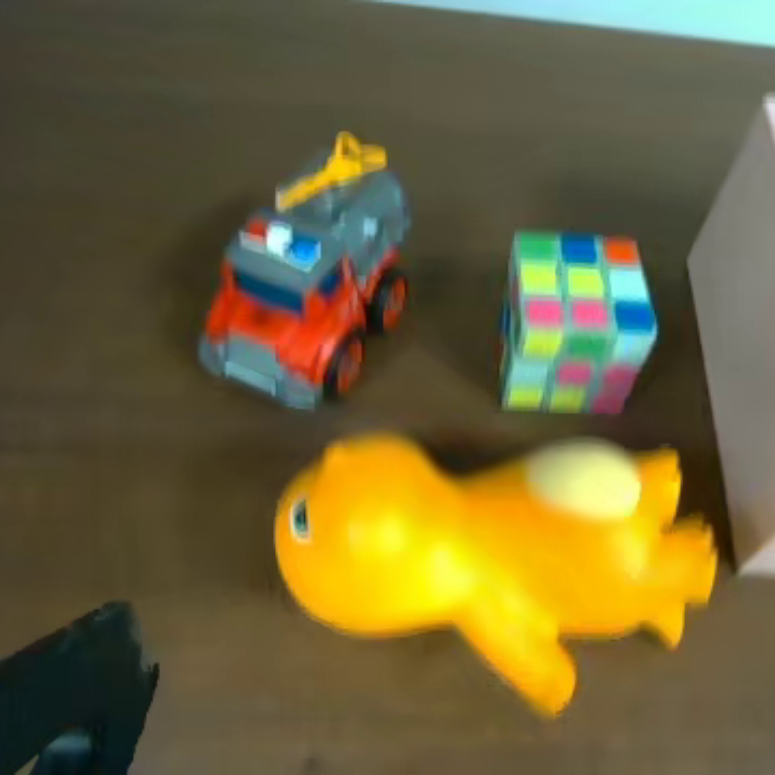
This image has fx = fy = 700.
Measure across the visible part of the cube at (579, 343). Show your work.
True size ≈ 7.9 cm
Edge pixels: (576, 411), (584, 234)
Apparent size = √((584 − 576)² + (411 − 234)²) = 177 px
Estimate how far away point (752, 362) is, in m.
0.292
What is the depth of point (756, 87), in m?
0.530
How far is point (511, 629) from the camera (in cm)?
21.0
